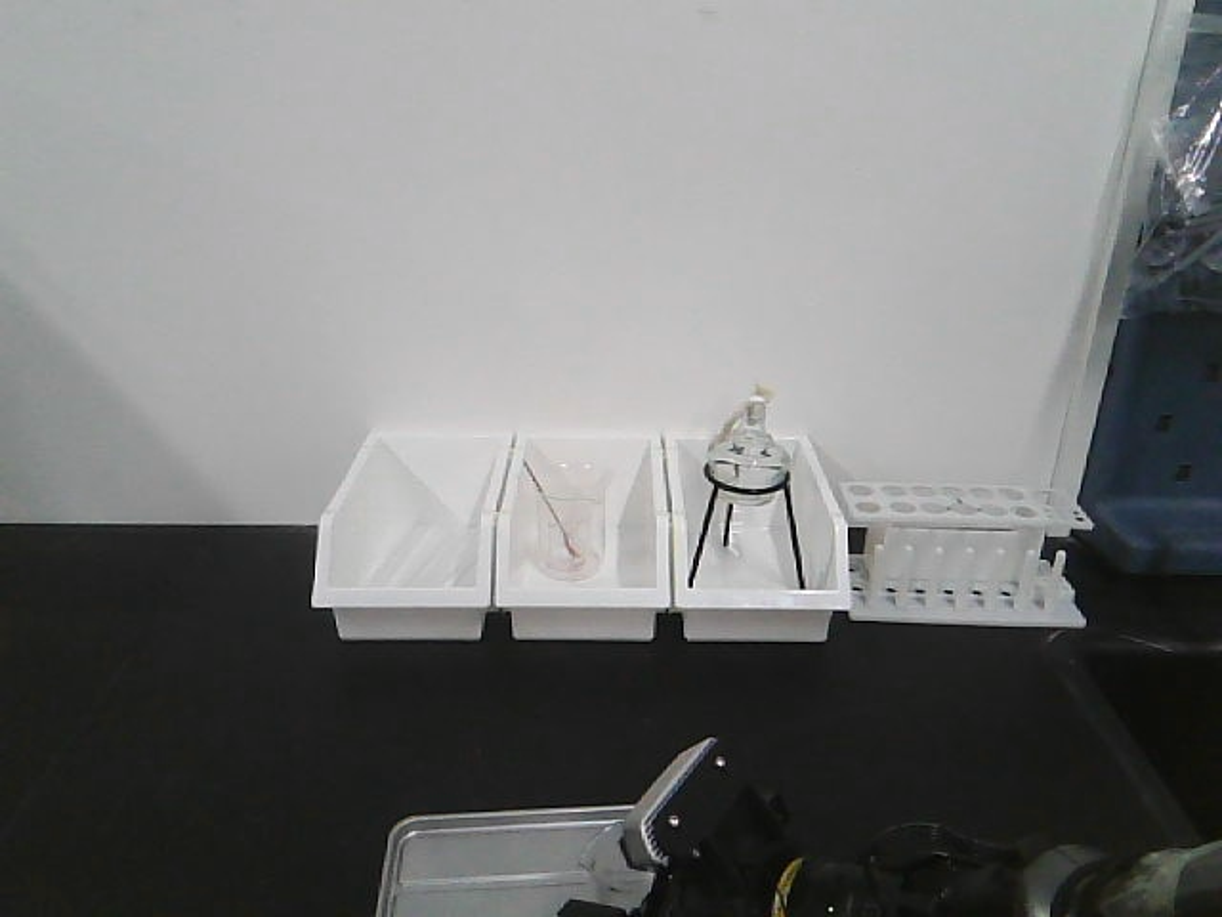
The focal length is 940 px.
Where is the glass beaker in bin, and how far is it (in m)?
(569, 491), 1.015 m
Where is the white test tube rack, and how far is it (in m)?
(944, 553), 0.933 m
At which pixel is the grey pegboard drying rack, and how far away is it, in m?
(1150, 495), 0.995 m
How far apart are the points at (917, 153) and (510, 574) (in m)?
0.57
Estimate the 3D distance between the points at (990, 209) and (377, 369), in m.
0.63
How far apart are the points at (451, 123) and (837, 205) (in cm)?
37.5
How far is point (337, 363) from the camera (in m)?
0.97
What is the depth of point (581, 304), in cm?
95.0
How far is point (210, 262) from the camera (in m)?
0.94
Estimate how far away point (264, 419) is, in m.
1.00
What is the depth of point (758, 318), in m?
0.95
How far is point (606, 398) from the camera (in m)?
0.99
